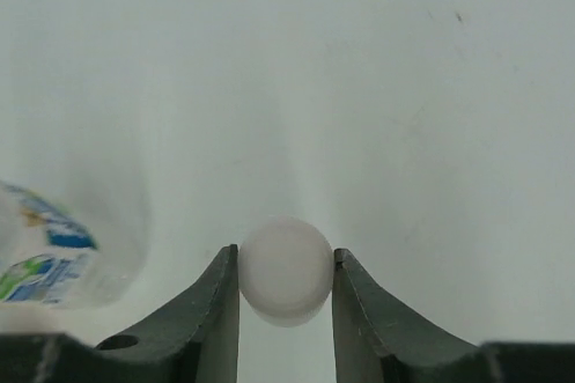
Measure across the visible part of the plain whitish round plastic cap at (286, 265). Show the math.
Physical size ≈ 3.5 cm
Edge pixels: (286, 218), (286, 325)
Size in pixels = 325 - 218 = 107 px
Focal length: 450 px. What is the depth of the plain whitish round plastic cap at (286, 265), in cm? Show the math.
Depth = focal length × physical size / size in pixels = 450 × 3.5 / 107 = 14.7 cm
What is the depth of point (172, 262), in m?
0.36
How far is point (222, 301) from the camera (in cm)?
10.1
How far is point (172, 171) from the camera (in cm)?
37.5
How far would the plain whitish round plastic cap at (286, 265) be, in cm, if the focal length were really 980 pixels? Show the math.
Depth = focal length × physical size / size in pixels = 980 × 3.5 / 107 = 32.1 cm
